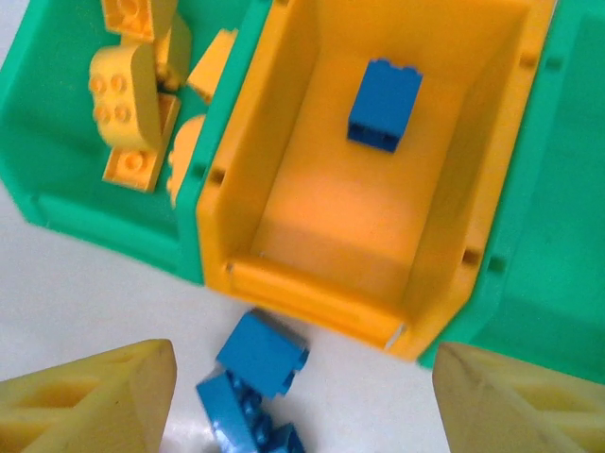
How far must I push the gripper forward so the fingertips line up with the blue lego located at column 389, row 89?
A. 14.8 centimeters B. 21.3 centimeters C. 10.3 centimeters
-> A
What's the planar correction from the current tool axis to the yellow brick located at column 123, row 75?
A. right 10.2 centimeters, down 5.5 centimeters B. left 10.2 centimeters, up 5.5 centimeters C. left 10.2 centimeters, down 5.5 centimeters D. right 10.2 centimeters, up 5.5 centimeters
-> B
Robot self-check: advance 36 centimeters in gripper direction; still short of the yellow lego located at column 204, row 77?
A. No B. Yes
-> A
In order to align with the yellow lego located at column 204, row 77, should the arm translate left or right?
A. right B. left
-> B
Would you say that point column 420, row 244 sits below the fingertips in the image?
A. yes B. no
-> B
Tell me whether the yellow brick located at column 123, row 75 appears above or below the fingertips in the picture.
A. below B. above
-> B
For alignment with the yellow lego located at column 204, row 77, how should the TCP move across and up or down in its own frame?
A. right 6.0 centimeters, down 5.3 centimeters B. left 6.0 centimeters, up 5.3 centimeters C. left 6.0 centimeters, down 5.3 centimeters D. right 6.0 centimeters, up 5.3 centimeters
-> B
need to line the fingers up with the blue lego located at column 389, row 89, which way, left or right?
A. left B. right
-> B
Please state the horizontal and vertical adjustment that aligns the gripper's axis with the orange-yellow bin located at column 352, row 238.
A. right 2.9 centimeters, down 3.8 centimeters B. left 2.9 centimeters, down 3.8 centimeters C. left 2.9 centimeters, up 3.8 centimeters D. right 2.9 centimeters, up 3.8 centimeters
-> A
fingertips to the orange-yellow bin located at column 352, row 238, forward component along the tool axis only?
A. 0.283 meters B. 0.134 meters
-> B
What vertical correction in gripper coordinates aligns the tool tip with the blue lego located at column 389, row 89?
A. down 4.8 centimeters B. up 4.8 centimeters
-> B
